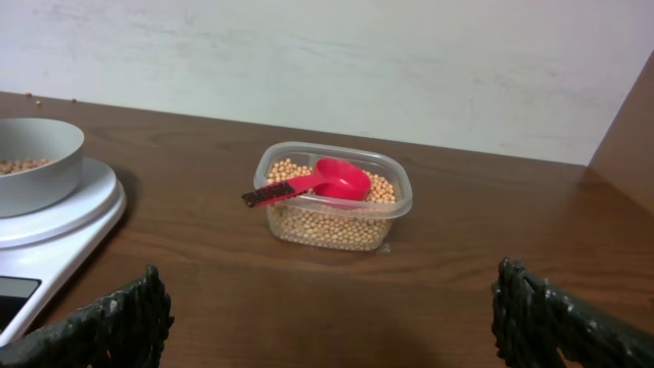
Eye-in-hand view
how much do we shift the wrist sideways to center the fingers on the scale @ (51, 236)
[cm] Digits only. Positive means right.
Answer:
-23.1
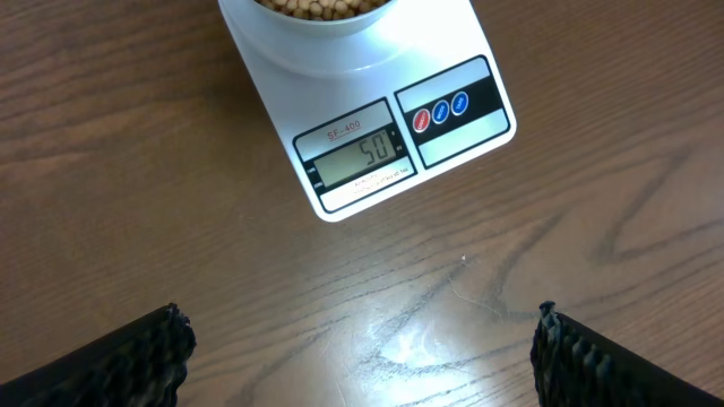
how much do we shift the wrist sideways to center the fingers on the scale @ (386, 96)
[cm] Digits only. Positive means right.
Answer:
+1.4
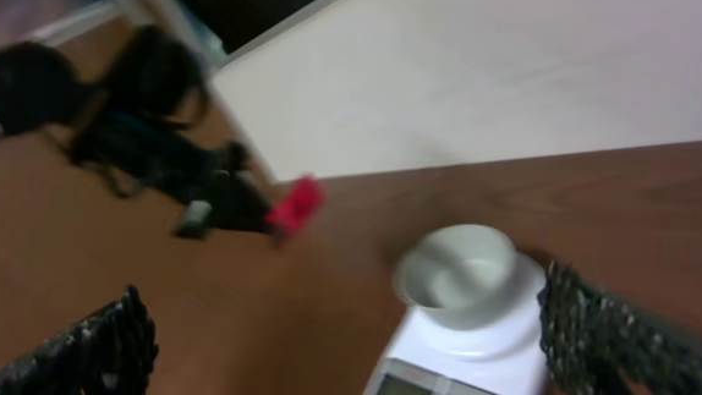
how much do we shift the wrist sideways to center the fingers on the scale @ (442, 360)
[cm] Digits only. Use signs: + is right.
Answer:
+10.6
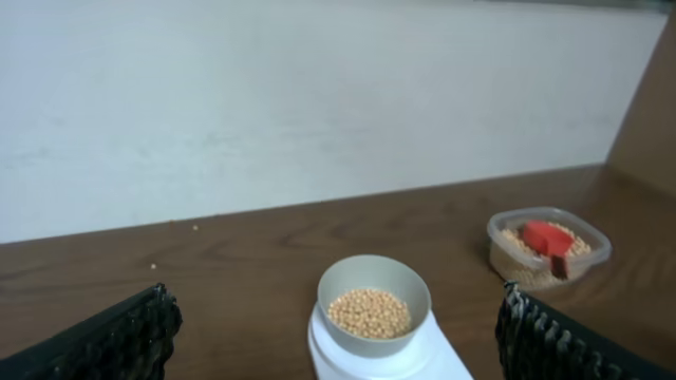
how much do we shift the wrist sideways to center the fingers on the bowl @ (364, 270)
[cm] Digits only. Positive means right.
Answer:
+2.9
